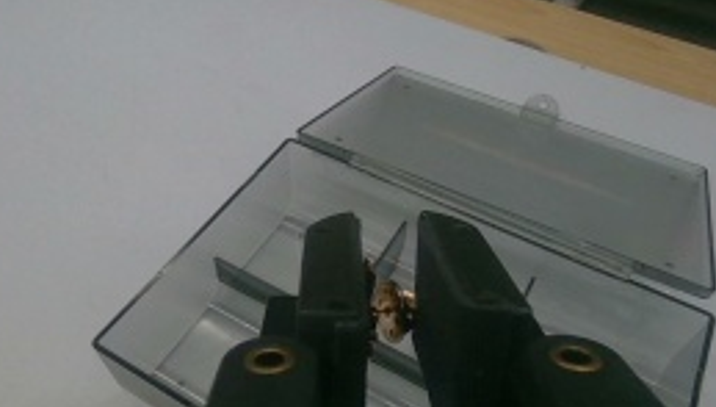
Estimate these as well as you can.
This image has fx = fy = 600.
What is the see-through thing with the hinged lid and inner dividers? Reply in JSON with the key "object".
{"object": "plastic compartment box"}
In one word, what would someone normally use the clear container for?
Storage
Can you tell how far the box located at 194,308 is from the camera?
0.246 meters.
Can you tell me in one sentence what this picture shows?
A dark two-fingered gripper holds a small shiny copper-coloured item above an open, clear plastic box with dividers on a pale surface.
